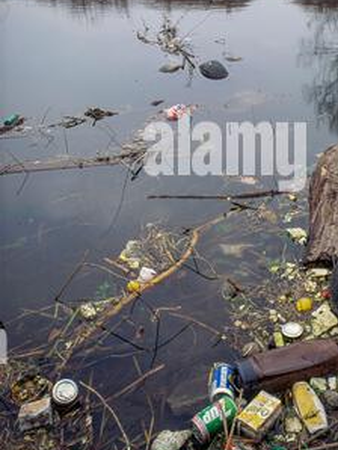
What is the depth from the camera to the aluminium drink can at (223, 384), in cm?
272.6
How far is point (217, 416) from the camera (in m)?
2.51
